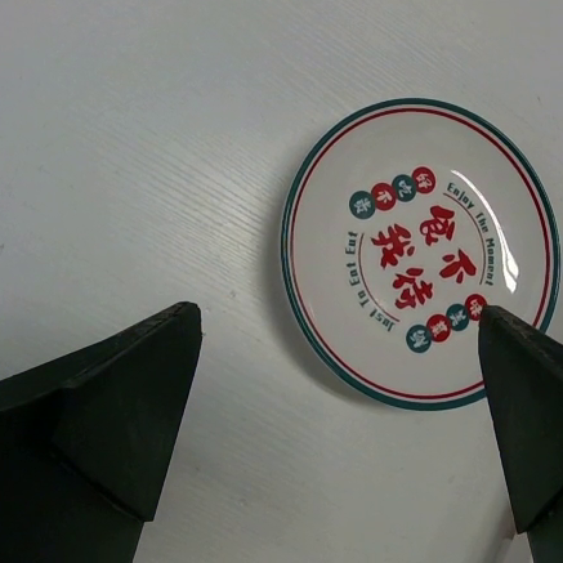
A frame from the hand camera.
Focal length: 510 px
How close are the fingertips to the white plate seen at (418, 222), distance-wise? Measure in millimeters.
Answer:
201
